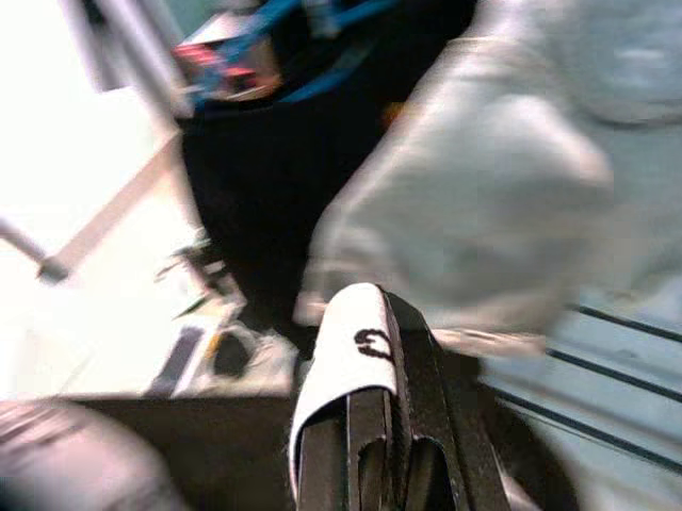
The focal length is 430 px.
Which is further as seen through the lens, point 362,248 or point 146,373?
point 146,373

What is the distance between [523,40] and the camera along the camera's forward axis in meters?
0.199

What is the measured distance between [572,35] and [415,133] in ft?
0.267

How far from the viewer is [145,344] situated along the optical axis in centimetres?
110.7

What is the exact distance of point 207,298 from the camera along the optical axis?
1.168 m

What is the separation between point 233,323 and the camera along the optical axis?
1077 millimetres

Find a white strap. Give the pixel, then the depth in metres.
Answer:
[347, 373], 0.071 metres

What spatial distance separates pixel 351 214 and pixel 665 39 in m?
0.160

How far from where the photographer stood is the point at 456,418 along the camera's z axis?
6.6 centimetres

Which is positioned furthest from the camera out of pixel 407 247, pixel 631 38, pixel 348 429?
pixel 407 247

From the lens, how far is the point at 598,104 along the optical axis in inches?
8.32

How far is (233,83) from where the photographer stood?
315mm

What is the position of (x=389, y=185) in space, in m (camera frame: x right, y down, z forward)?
(0.027, -0.035, 0.232)

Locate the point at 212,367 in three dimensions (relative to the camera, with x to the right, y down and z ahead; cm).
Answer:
(-30.1, 27.6, 101.4)

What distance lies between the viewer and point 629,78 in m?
0.197

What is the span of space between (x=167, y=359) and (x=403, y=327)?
1.074 metres

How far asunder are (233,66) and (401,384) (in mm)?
284

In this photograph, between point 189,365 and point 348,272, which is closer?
point 348,272
